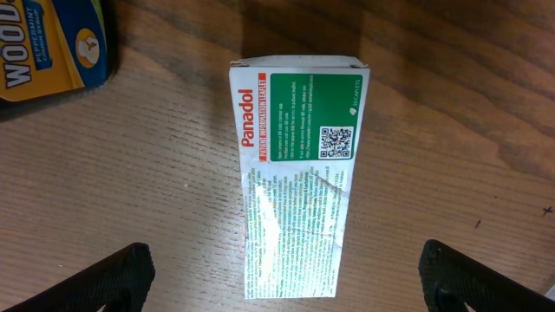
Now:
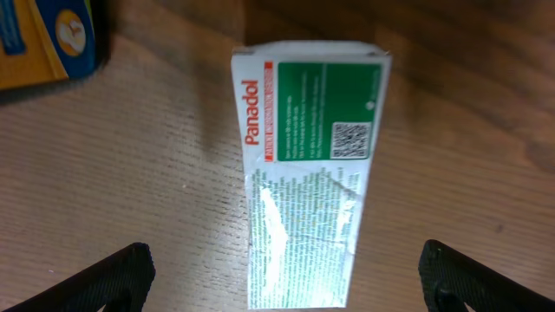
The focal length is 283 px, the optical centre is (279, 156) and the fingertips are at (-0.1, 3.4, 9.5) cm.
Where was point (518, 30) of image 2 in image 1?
[487, 44]
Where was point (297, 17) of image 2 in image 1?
[289, 32]
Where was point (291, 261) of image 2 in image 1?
[284, 252]
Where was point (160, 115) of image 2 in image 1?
[164, 119]
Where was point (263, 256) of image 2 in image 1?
[258, 248]
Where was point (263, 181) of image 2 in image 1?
[258, 179]
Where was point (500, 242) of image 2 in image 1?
[479, 236]
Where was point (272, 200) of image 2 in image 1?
[266, 196]
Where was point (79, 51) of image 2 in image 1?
[93, 63]
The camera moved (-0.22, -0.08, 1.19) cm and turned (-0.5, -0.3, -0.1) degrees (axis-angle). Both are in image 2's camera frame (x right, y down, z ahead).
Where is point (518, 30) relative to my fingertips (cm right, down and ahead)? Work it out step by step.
Same point in image 1: (487, 44)
Lens distortion: small
With the camera's turn undone = (487, 44) rotated by (0.5, 0.3, 0.1) degrees = (490, 41)
Parallax in x = 490 - 518 = -28 px
Pixels from centre = 490 - 279 = 211 px
Depth = (focal length · move right - pixels from centre · move ahead) / parallax = (283 · (-0.22) - 211 · 1.19) / (-28) = (-62.26 - 251.09) / (-28) = -313.35 / (-28) = 11.2 cm
Right of the camera ≈ 9.6 cm
Down from the camera ≈ -5.1 cm
From the fingertips = (right, down, depth) - fingertips = (9.6, -5.1, 11.2) - (-0.1, 3.4, 9.5) = (9.7, -8.5, 1.7) cm
Between the fingers? no
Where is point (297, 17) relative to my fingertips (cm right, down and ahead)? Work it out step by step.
Same point in image 1: (289, 32)
Lens distortion: small
With the camera's turn undone = (289, 32) rotated by (0.5, 0.3, 0.1) degrees = (291, 29)
Parallax in y = 29 - 17 = 12 px
Pixels from centre = 29 - 156 = -127 px
Depth = (focal length · move down - pixels from centre · move ahead) / parallax = (283 · (-0.08) - (-127) · 1.19) / 12 = (-22.64 - (-151.13)) / 12 = 128.49 / 12 = 10.7 cm
Right of the camera = (x - centre x) · depth / focal length = (297 - 279) · 10.7 / 283 = 0.7 cm
Down from the camera = (y - centre y) · depth / focal length = (17 - 156) · 10.7 / 283 = -5.3 cm
From the fingertips = (right, down, depth) - fingertips = (0.7, -5.3, 10.7) - (-0.1, 3.4, 9.5) = (0.8, -8.7, 1.2) cm
Between the fingers? no
